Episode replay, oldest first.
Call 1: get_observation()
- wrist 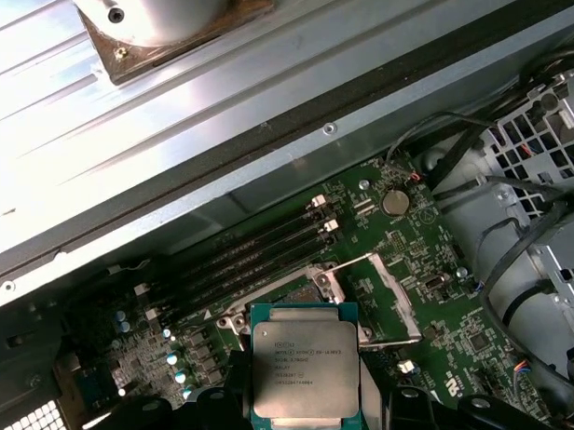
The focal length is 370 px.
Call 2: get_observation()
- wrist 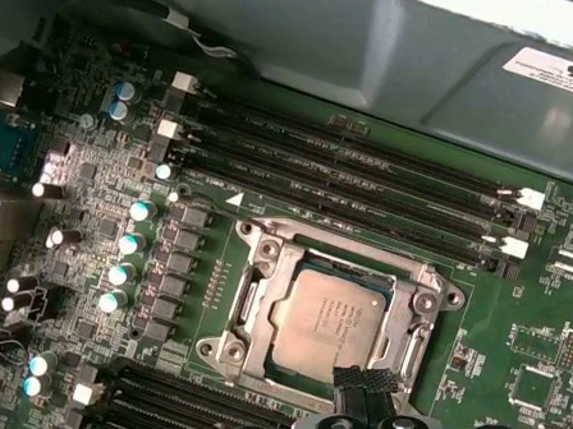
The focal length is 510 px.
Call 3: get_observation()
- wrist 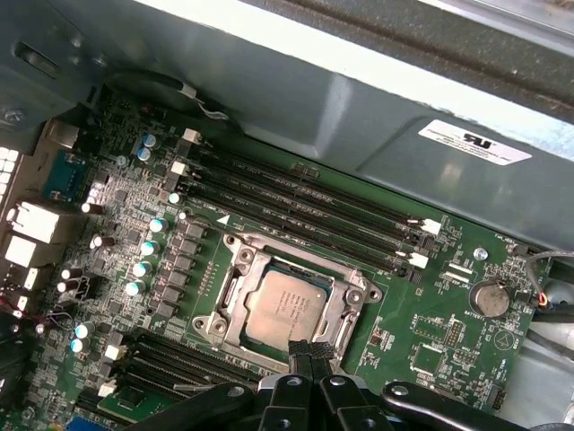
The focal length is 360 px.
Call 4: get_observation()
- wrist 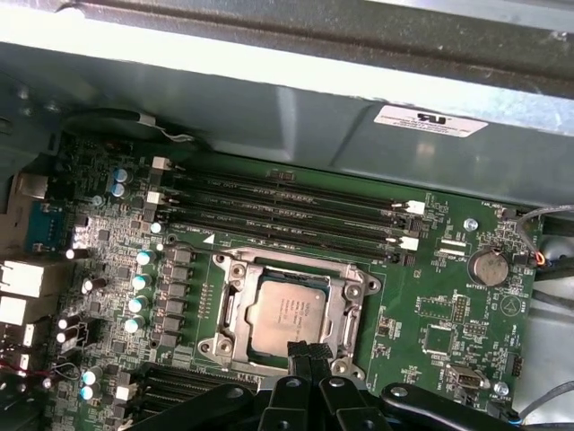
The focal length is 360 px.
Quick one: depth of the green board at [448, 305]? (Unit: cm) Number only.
21.4
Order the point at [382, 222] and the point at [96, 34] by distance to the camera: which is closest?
point at [96, 34]
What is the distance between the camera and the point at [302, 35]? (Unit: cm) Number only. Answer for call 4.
6.8
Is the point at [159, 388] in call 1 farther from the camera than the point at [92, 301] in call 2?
Yes
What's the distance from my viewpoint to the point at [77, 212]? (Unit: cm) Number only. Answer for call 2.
23.1
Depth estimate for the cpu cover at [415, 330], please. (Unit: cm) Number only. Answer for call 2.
21.0
